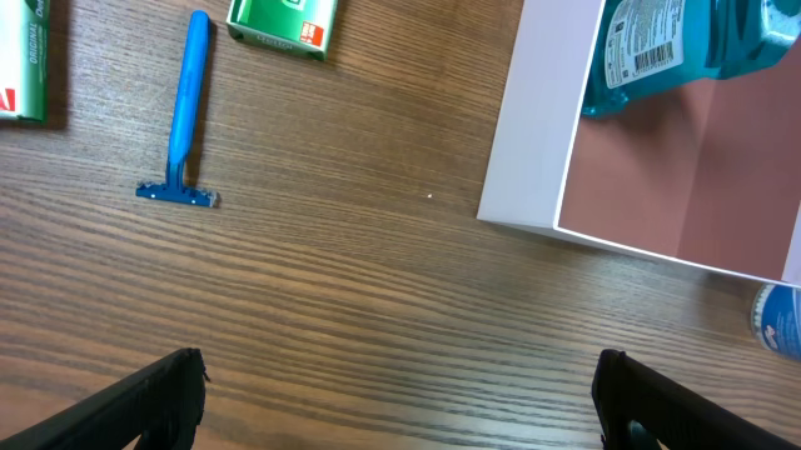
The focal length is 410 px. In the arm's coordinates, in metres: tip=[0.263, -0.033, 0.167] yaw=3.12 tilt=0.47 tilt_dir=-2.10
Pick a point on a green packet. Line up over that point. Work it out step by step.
Green packet: at (20, 68)
Where the gripper would land: (334, 262)
Error right in the image ≈ -0.160 m
Error up in the image ≈ 0.108 m
Image right, in the arm's axes = (cos(yaw), sin(yaw)) = (cos(3.12), sin(3.12)) = (-1.000, 0.022)
Image up, in the arm's axes = (-sin(yaw), cos(yaw)) = (-0.022, -1.000)
Move = error right · image right + error up · image up = -0.160 · (-1.000, 0.022) + 0.108 · (-0.022, -1.000) = (0.158, -0.112) m
New position = tip + move = (0.263, -0.033) + (0.158, -0.112) = (0.421, -0.145) m
Length of the move = √(0.158² + (-0.112)²) = 0.194 m
Already lined up (within 0.02 m)? 0.194 ≥ 0.02, so no
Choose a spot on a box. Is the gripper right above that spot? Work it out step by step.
Box: at (288, 25)
Where the gripper would land: (334, 262)
Error right in the image ≈ -0.028 m
Error up in the image ≈ 0.142 m
Image right, in the arm's axes = (cos(yaw), sin(yaw)) = (cos(3.12), sin(3.12)) = (-1.000, 0.022)
Image up, in the arm's axes = (-sin(yaw), cos(yaw)) = (-0.022, -1.000)
Move = error right · image right + error up · image up = -0.028 · (-1.000, 0.022) + 0.142 · (-0.022, -1.000) = (0.025, -0.143) m
New position = tip + move = (0.263, -0.033) + (0.025, -0.143) = (0.288, -0.176) m
Length of the move = √(0.025² + (-0.143)²) = 0.145 m
Lined up (within 0.02 m)? 0.145 ≥ 0.02, so no
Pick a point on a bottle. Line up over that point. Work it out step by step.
Bottle: at (671, 41)
Where the gripper would land: (334, 262)
Error right in the image ≈ 0.176 m
Error up in the image ≈ 0.130 m
Image right, in the arm's axes = (cos(yaw), sin(yaw)) = (cos(3.12), sin(3.12)) = (-1.000, 0.022)
Image up, in the arm's axes = (-sin(yaw), cos(yaw)) = (-0.022, -1.000)
Move = error right · image right + error up · image up = 0.176 · (-1.000, 0.022) + 0.130 · (-0.022, -1.000) = (-0.179, -0.126) m
New position = tip + move = (0.263, -0.033) + (-0.179, -0.126) = (0.084, -0.159) m
Length of the move = √((-0.179)² + (-0.126)²) = 0.219 m
Already lined up (within 0.02 m)? 0.219 ≥ 0.02, so no
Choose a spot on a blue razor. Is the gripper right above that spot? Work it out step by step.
Blue razor: at (170, 191)
Where the gripper would land: (334, 262)
Error right in the image ≈ -0.097 m
Error up in the image ≈ 0.046 m
Image right, in the arm's axes = (cos(yaw), sin(yaw)) = (cos(3.12), sin(3.12)) = (-1.000, 0.022)
Image up, in the arm's axes = (-sin(yaw), cos(yaw)) = (-0.022, -1.000)
Move = error right · image right + error up · image up = -0.097 · (-1.000, 0.022) + 0.046 · (-0.022, -1.000) = (0.096, -0.048) m
New position = tip + move = (0.263, -0.033) + (0.096, -0.048) = (0.359, -0.081) m
Length of the move = √(0.096² + (-0.048)²) = 0.107 m
Lined up (within 0.02 m)? 0.107 ≥ 0.02, so no
